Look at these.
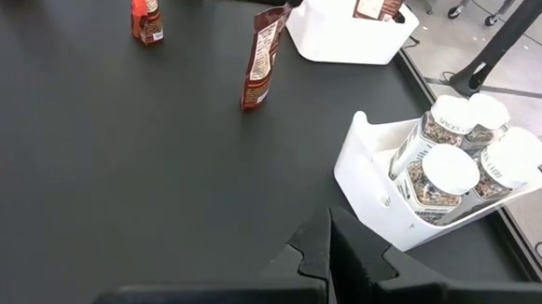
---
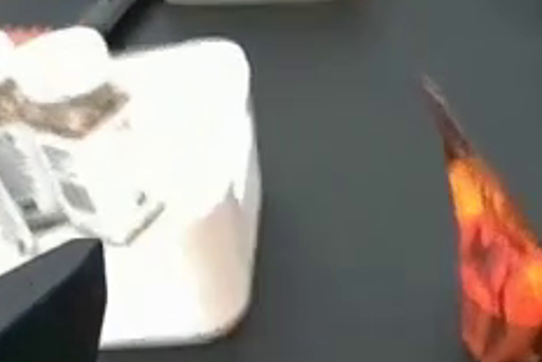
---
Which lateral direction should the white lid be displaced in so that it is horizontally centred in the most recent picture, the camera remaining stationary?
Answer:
Right.
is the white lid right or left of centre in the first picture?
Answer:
Right.
